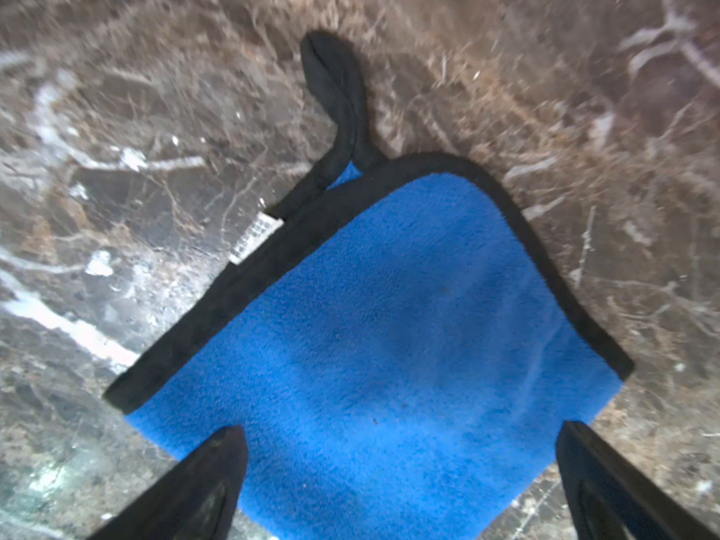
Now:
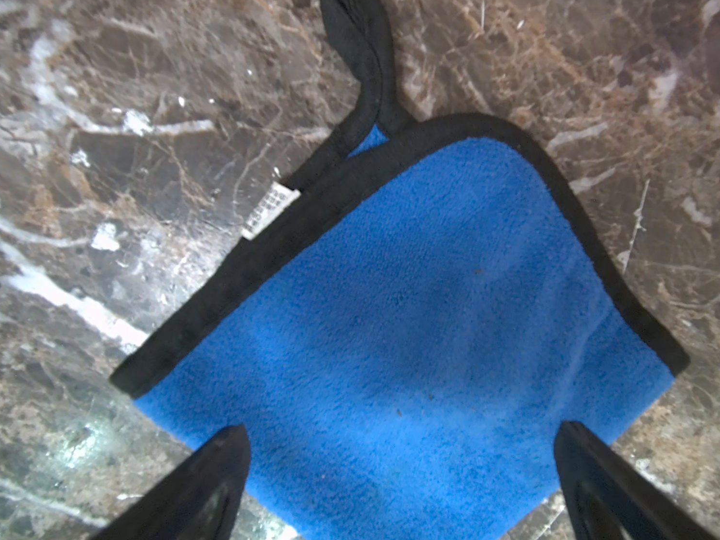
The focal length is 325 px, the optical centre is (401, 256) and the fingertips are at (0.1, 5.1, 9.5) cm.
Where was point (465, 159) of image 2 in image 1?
[429, 192]
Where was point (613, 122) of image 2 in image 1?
[560, 157]
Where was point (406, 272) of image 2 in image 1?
[380, 291]
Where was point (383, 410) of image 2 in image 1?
[360, 420]
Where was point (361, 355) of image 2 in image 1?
[339, 368]
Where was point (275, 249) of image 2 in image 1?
[260, 272]
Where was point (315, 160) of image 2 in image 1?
[297, 193]
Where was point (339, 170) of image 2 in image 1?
[318, 201]
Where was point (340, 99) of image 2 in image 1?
[319, 138]
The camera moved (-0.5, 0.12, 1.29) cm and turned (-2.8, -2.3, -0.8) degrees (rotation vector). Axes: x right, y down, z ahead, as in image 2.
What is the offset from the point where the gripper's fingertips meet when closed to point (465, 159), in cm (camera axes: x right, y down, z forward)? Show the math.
Match in image 1: (429, 192)
Lens distortion: small
Without the rotation = (429, 192) rotated by (2.8, 2.3, 0.8) degrees = (444, 176)
Shift in x = 444 - 465 = -21 px
Pixels from centre = 444 - 401 = 43 px
Depth = (focal length * move right - pixels from centre * move ahead) / shift = (325 * (-0.5) - 43 * 1.29) / (-21) = (-162.5 - 55.47) / (-21) = -217.97 / (-21) = 10.4 cm
Right of the camera: about 2.0 cm
Down from the camera: about -2.9 cm
From the fingertips = (right, down, depth) - fingertips = (2.0, -2.9, 10.4) - (0.1, 5.1, 9.5) = (1.9, -8.0, 0.9) cm
Between the fingers? no
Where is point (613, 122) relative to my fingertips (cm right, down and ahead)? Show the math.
Match in image 1: (560, 157)
Lens distortion: small
Without the rotation = (560, 157) rotated by (2.8, 2.3, 0.8) degrees = (581, 139)
Shift in x = 581 - 613 = -32 px
Pixels from centre = 581 - 401 = 180 px
Depth = (focal length * move right - pixels from centre * move ahead) / shift = (325 * (-0.5) - 180 * 1.29) / (-32) = (-162.5 - 232.2) / (-32) = -394.7 / (-32) = 12.3 cm
Right of the camera: about 8.0 cm
Down from the camera: about -4.8 cm
From the fingertips = (right, down, depth) - fingertips = (8.0, -4.8, 12.3) - (0.1, 5.1, 9.5) = (7.9, -9.9, 2.8) cm
Between the fingers? no
